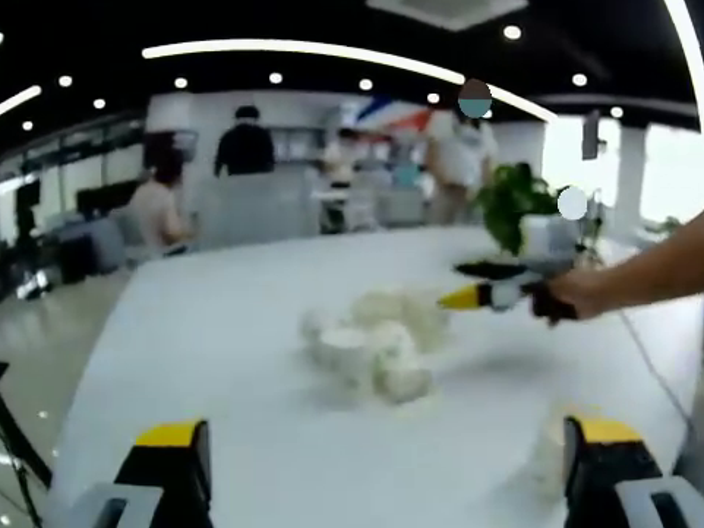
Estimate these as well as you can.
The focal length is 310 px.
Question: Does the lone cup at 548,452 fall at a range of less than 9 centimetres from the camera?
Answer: nope

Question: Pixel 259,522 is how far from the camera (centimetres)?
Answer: 18.6 centimetres

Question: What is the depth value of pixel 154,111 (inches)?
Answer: 148.3 inches

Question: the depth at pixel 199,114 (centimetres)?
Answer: 410.1 centimetres

